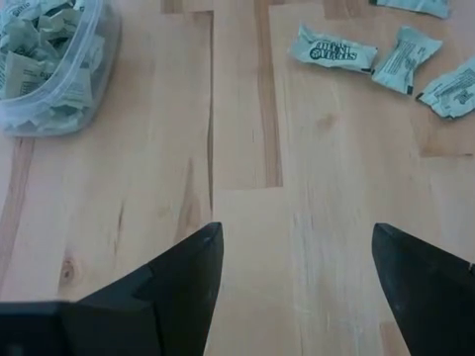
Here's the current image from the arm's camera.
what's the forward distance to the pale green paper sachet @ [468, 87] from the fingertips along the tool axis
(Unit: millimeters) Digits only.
126
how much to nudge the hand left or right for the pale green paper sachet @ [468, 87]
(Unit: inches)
right: 4.8
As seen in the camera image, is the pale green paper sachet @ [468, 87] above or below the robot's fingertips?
above
